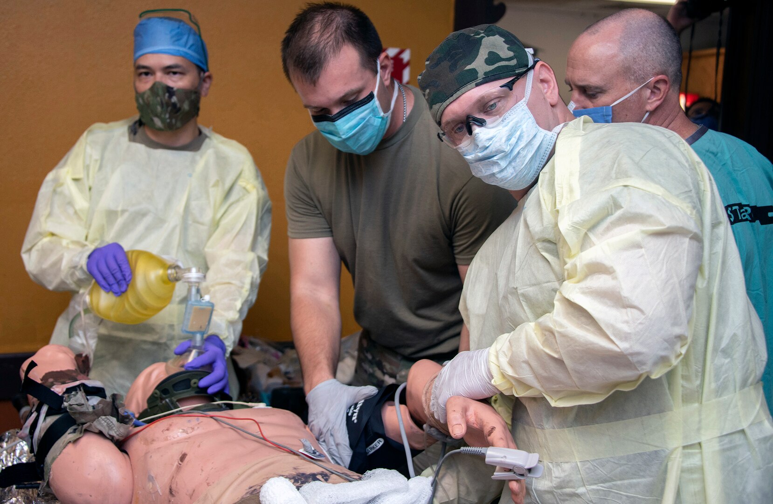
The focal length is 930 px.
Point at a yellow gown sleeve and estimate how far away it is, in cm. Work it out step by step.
Pixel: (610, 291)
Edges: (552, 402), (677, 161)
Size in the image = √((677 - 552)² + (402 - 161)²) = 271 px
Physical size ≈ 31.4 cm
Depth = focal length · physical size / size in the image = 930 · 31.4 / 271 = 107.8 cm
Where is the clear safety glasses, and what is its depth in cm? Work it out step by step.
Pixel: (482, 113)
Edges: (446, 143), (539, 60)
Size in the image = √((539 - 446)² + (143 - 60)²) = 125 px
Physical size ≈ 17.0 cm
Depth = focal length · physical size / size in the image = 930 · 17.0 / 125 = 126.5 cm
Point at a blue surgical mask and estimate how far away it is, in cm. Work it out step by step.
Pixel: (511, 148)
Edges: (480, 179), (535, 122)
Size in the image = √((535 - 480)² + (179 - 122)²) = 79 px
Physical size ≈ 10.9 cm
Depth = focal length · physical size / size in the image = 930 · 10.9 / 79 = 128.3 cm
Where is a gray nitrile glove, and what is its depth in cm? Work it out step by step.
Pixel: (334, 416)
Edges: (331, 460), (336, 380)
Size in the image = √((336 - 331)² + (460 - 380)²) = 80 px
Physical size ≈ 12.9 cm
Depth = focal length · physical size / size in the image = 930 · 12.9 / 80 = 150.0 cm
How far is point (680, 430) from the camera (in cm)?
112.2
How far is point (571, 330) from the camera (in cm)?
109.0
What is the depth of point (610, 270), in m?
1.072
